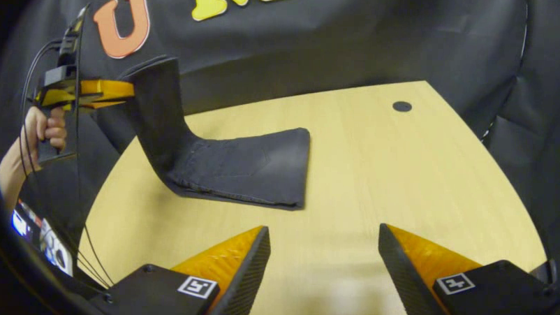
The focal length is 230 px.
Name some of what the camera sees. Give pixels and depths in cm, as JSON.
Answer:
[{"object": "light wood-grain table", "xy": [432, 174], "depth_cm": 35.0}, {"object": "dark jeans", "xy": [244, 168], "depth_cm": 49.3}]

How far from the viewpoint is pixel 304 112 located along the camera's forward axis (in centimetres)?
62.1

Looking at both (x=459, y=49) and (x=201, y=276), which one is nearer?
(x=201, y=276)

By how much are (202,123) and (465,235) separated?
79.0 centimetres

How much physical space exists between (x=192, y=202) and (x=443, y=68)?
2.837ft

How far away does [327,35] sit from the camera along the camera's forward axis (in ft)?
1.707

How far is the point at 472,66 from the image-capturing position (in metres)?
0.486

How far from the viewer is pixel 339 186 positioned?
407 mm

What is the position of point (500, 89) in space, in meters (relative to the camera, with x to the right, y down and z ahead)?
(0.825, -0.277, 0.498)

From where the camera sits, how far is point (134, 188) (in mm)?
588

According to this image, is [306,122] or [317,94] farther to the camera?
[317,94]

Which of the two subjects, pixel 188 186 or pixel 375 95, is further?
pixel 375 95

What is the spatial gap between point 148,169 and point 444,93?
3.438 feet

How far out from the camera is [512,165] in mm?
594

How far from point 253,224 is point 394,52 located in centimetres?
64.8

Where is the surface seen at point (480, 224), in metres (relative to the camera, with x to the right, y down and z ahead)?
(0.309, 0.136, 0.236)

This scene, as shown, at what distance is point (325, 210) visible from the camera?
37.7 centimetres

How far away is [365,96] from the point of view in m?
0.608
